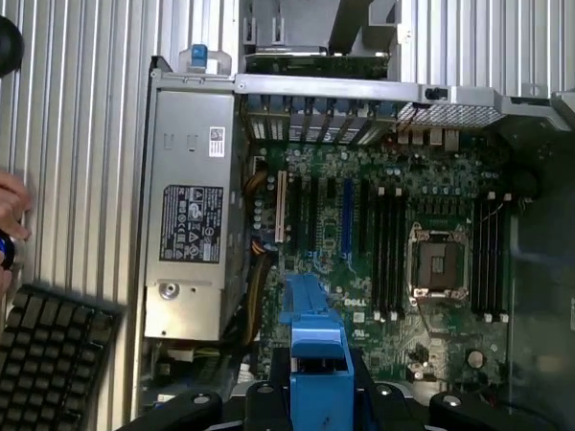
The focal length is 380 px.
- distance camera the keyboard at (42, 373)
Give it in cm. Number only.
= 43.8
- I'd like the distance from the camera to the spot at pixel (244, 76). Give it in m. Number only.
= 0.318
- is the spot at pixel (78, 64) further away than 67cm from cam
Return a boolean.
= False
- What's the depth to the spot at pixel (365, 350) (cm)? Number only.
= 46.3
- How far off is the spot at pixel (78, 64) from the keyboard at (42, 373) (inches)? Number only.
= 15.2
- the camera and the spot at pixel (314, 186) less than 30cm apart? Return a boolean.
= False
